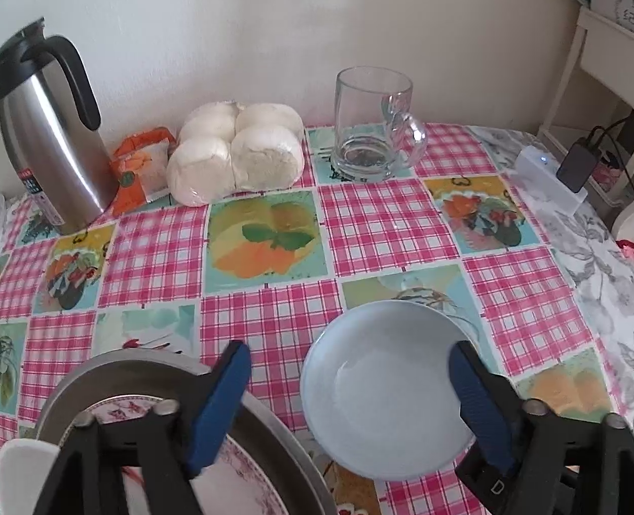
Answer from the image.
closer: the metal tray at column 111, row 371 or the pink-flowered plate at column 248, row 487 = The pink-flowered plate.
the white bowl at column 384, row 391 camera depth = 19.0 cm.
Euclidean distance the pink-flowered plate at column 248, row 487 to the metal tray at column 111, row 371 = 11.5 cm.
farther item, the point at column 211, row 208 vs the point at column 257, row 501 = The point at column 211, row 208.
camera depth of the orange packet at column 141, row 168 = 31.7 cm.
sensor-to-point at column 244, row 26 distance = 32.3 cm.
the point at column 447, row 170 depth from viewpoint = 36.0 cm.
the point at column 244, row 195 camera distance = 34.0 cm.
